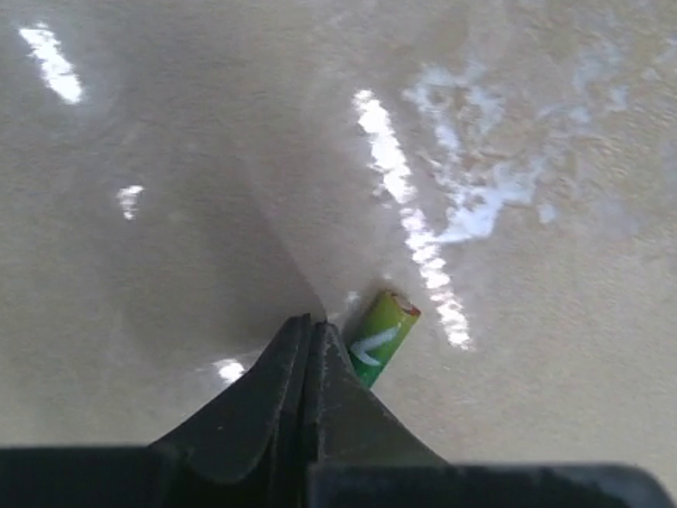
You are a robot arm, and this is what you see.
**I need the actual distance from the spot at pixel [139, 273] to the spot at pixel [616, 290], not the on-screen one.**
12.3 cm

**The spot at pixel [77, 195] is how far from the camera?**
13.3 cm

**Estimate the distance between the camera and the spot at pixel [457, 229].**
14.9 cm

